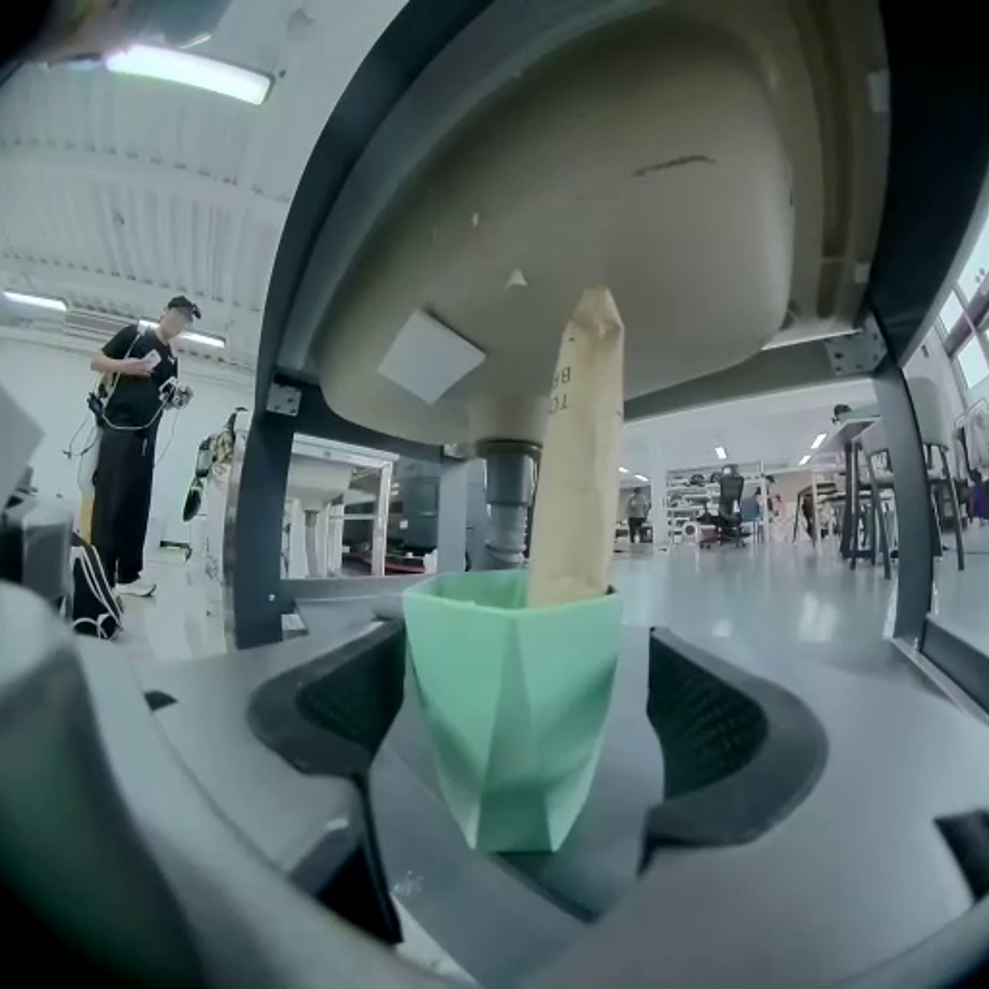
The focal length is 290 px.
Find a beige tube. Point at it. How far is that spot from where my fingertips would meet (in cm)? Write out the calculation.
Where the fingertips would meet: pixel (510, 626), depth ≈ 10.7 cm
Beige tube: pixel (578, 447), depth ≈ 9.5 cm
Ahead = object depth - fingertip depth = 9.5 - 10.7 = -1.2 cm
Right of the fingertips ≈ 2.3 cm
Down from the fingertips ≈ -6.7 cm
Distance = sqrt(ahead^2 + right^2 + down^2) = sqrt((-1.2)^2 + 2.3^2 + (-6.7)^2) = 7.2 cm
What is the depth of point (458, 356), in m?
0.180
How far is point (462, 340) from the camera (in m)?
0.167
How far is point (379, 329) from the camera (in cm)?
17.4
